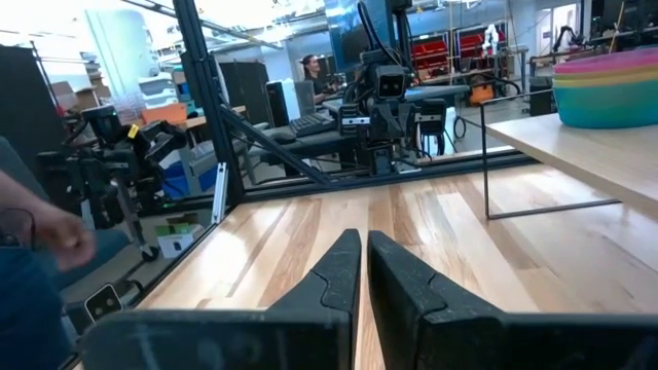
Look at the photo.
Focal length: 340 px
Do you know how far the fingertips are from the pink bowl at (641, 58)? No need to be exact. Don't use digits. Forty centimetres.
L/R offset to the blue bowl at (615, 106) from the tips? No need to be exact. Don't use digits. Right twenty-eight centimetres.
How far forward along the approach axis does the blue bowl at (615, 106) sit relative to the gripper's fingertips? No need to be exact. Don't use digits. Twenty-five centimetres.
